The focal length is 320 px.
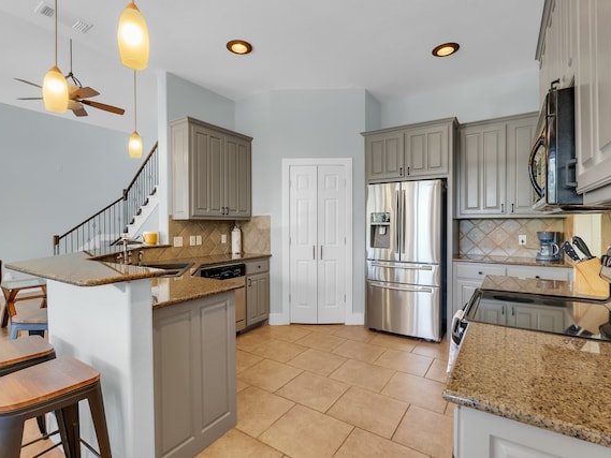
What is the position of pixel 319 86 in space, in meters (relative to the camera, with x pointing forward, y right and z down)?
(4.07, 0.17, -1.83)

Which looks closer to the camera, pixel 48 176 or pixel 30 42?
pixel 30 42

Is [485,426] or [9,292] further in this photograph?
[9,292]

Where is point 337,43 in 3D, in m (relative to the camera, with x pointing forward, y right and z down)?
(3.13, 0.31, -1.83)

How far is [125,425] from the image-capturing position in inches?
57.2

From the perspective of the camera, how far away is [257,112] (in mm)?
4316

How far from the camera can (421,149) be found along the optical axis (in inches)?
145

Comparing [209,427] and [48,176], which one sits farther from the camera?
[48,176]

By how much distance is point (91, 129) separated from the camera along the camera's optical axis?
700cm

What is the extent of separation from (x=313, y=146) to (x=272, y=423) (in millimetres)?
3149

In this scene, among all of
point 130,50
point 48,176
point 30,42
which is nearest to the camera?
point 130,50

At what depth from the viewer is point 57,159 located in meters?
6.44

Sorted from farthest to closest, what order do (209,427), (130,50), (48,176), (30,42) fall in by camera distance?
(48,176)
(30,42)
(209,427)
(130,50)

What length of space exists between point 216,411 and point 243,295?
1858mm

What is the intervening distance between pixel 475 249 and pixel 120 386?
3.88 metres

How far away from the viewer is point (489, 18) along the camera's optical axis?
9.16 feet

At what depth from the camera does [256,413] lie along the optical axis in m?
2.19

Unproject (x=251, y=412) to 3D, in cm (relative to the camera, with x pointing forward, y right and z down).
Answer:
(220, -38, 128)

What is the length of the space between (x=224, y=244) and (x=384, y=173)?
231 cm

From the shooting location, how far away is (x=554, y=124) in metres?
1.21

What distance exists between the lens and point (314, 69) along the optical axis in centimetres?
363

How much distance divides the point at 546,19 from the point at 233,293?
2.41m

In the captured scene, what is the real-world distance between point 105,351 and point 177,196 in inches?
93.5
